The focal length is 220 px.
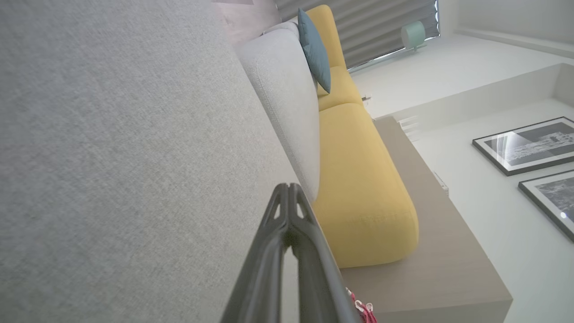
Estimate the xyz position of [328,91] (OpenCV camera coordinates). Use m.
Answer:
(0.345, -0.662, 1.806)

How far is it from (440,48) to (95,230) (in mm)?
3699

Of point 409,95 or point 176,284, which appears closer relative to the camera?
point 176,284

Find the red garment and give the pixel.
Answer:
[363,310]

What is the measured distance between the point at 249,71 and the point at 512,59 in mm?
2569

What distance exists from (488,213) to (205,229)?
1534mm

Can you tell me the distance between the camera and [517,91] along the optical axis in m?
1.663

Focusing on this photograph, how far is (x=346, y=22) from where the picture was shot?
10.270ft

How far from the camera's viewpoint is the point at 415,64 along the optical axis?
8.458 feet

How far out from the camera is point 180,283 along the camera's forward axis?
0.161 metres

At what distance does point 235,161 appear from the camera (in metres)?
0.260

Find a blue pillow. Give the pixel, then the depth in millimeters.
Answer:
(316, 50), 1579 millimeters

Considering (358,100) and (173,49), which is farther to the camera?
(358,100)

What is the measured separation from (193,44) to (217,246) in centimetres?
22.5

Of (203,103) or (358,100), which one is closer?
(203,103)

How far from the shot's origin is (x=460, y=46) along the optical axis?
2519mm

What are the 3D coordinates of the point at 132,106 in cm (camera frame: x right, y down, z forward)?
(-11.2, -4.8, 15.7)

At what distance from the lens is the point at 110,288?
122mm

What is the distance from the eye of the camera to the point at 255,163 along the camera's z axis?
306 mm
